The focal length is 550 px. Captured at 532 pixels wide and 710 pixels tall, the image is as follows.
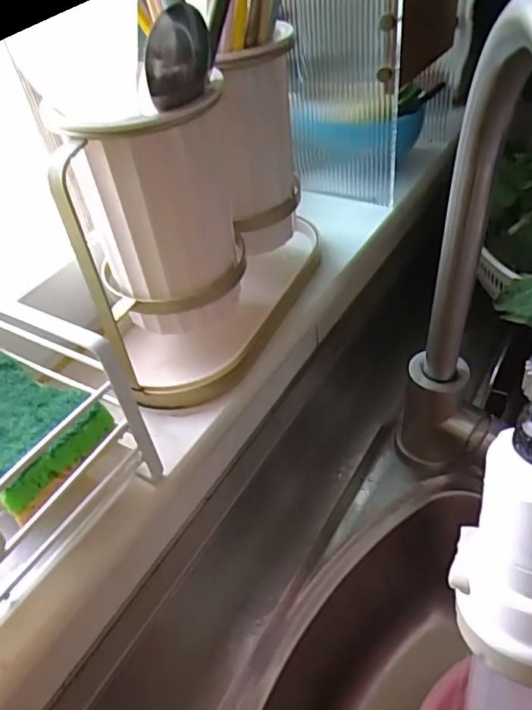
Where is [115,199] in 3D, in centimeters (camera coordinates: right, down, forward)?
(-7.5, -7.7, 27.2)

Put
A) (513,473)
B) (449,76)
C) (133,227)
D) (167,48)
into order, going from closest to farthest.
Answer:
(513,473) < (167,48) < (133,227) < (449,76)

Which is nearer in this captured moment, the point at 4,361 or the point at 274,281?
the point at 4,361

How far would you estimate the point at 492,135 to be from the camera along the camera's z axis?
278mm

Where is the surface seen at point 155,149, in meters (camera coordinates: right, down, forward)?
(-0.051, -0.095, 0.252)

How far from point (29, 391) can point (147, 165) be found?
5.16 inches

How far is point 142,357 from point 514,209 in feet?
1.222

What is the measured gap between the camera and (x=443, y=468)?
466mm

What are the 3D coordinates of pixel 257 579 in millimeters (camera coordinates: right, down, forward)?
(-8, 202, 493)

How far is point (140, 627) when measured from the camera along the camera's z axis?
35.7 cm

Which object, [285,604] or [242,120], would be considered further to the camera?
[285,604]

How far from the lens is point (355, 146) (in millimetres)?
499

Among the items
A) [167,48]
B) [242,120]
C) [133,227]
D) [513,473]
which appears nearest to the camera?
[513,473]

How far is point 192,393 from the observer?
0.337 metres

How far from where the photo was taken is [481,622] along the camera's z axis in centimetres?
20.2

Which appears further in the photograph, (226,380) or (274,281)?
(274,281)

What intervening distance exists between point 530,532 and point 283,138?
284 millimetres

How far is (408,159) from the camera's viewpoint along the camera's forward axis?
53.3cm

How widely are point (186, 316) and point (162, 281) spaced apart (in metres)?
0.026

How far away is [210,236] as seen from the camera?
30.7 centimetres

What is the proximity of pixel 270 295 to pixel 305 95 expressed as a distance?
197 millimetres

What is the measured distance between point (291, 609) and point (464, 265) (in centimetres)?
27.4

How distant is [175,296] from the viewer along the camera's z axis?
0.308 m
